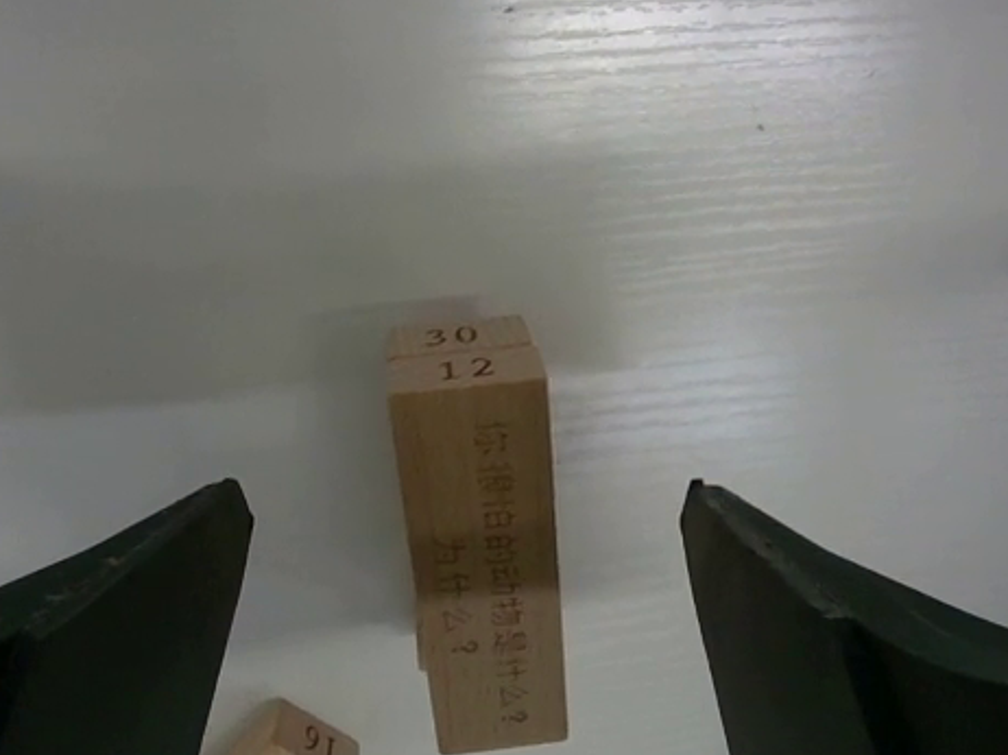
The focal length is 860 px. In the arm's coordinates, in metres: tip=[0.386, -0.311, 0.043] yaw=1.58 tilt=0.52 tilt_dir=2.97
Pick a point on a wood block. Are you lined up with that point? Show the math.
Wood block: at (470, 411)
Spot straight below the gripper: (460, 502)
Offset right in the picture ≈ 0.001 m
Offset up in the picture ≈ 0.020 m
Picture right, in the arm's axes = (cos(yaw), sin(yaw)) = (cos(1.58), sin(1.58)) = (-0.009, 1.000)
Picture up, in the arm's axes = (-sin(yaw), cos(yaw)) = (-1.000, -0.009)
Move = offset right × picture right + offset up × picture up = 0.001 × (-0.009, 1.000) + 0.020 × (-1.000, -0.009) = (-0.020, 0.001) m
New position = tip + move = (0.386, -0.311) + (-0.020, 0.001) = (0.366, -0.310) m
Distance to move = √((-0.020)² + 0.001²) = 0.02002 m
Lined up (within 0.02 m)? 0.02002 ≥ 0.02, so no
